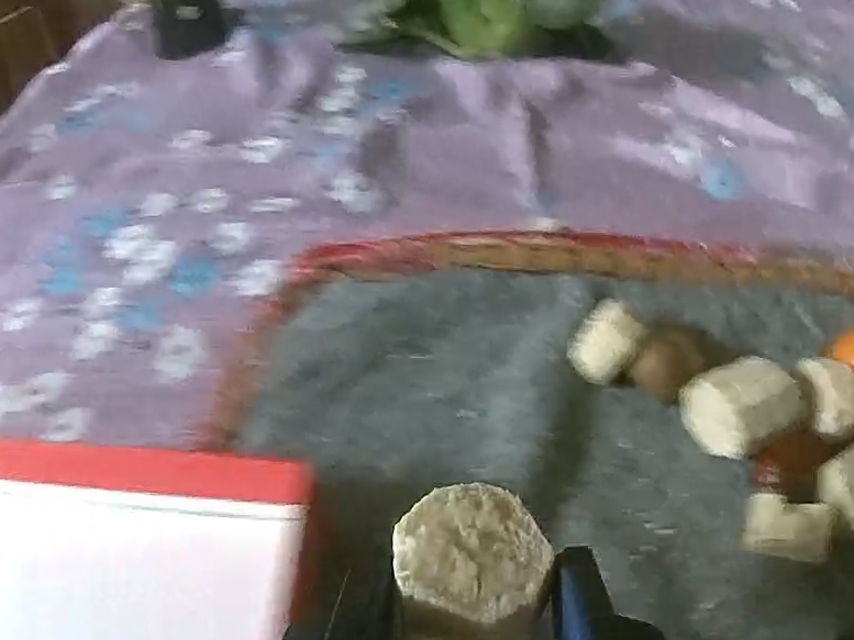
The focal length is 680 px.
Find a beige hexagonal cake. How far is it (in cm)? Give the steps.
Pixel: (472, 569)
Edge pixels: (392, 552), (546, 588)
Size in pixels = √((546 − 392)² + (588 − 552)²) = 158 px
Real size ≈ 2.6 cm
Distance from the camera = focal length × real size ÷ size in pixels = 680 × 2.6 ÷ 158 = 11.2 cm
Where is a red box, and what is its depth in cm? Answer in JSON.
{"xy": [61, 464], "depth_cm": 18.1}
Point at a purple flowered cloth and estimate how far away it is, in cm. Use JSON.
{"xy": [215, 173], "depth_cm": 31.2}
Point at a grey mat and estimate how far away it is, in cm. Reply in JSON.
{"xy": [433, 393], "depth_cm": 21.8}
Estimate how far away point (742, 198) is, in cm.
28.3
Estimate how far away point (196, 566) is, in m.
0.177
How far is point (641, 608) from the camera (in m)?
0.174
